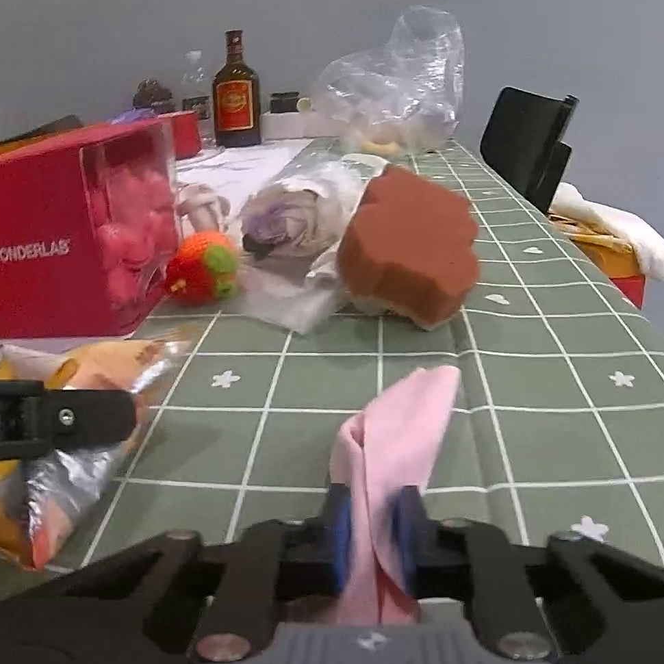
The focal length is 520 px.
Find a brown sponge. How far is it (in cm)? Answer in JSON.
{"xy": [406, 256], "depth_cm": 25.2}
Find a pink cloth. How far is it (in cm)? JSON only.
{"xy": [393, 444], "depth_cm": 16.0}
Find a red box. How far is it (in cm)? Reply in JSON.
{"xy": [42, 252], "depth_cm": 24.3}
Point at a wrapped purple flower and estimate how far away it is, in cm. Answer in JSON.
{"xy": [285, 222], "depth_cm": 32.5}
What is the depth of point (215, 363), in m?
0.249
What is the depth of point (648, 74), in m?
0.982
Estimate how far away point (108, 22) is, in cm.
88.3
